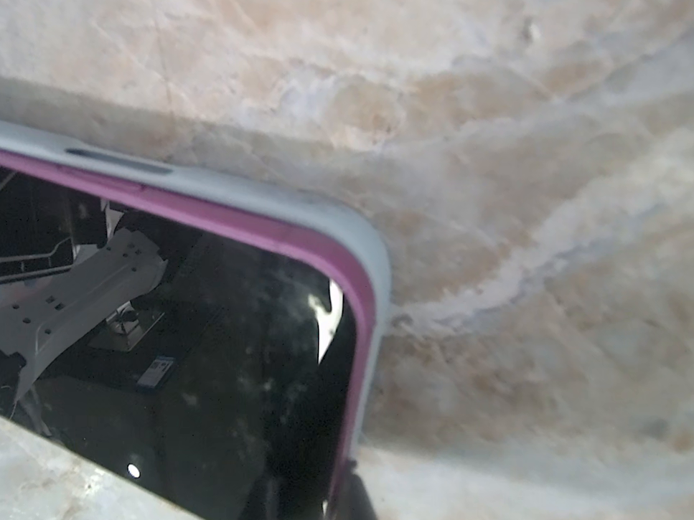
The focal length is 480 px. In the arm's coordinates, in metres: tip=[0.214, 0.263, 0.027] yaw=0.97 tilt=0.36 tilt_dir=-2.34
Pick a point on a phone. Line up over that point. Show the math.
Phone: pixel (155, 308)
Going straight down, the gripper lands at: (297, 503)
Offset right in the picture ≈ -0.029 m
Offset up in the picture ≈ 0.033 m
Picture right, in the arm's axes = (cos(yaw), sin(yaw)) = (cos(0.97), sin(0.97)) = (0.565, 0.825)
Picture up, in the arm's axes = (-sin(yaw), cos(yaw)) = (-0.825, 0.565)
Move = offset right · picture right + offset up · picture up = -0.029 · (0.565, 0.825) + 0.033 · (-0.825, 0.565) = (-0.044, -0.005) m
New position = tip + move = (0.214, 0.263) + (-0.044, -0.005) = (0.170, 0.258) m
Length of the move = √((-0.044)² + (-0.005)²) = 0.044 m
Lined up before the move (within 0.02 m)? 0.044 ≥ 0.02, so no
